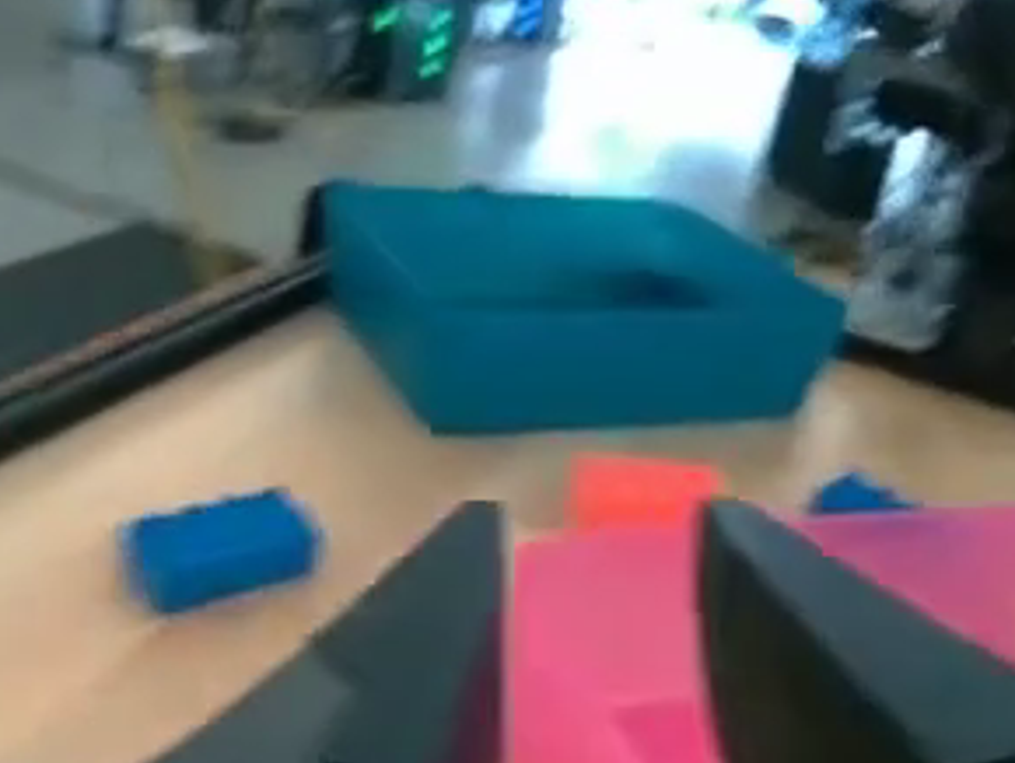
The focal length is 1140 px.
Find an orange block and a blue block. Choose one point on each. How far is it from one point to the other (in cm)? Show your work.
Orange block: pixel (631, 491), depth ~ 48.8 cm
Blue block: pixel (232, 544), depth ~ 39.9 cm
Offset in the image plane ~ 15.1 cm
Depth offset = 48.8 - 39.9 = 8.9 cm
Distance = sqrt(offset in the image plane**2 + depth offset**2) = sqrt(15.1**2 + 8.9**2) = 17.5 cm
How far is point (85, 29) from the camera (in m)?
4.80
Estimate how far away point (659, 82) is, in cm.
497.6
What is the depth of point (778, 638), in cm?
8.0
